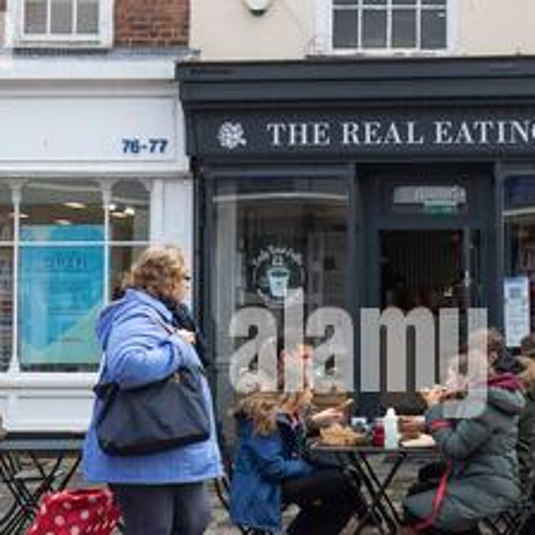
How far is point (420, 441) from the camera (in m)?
7.160
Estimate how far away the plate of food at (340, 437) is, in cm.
728.5
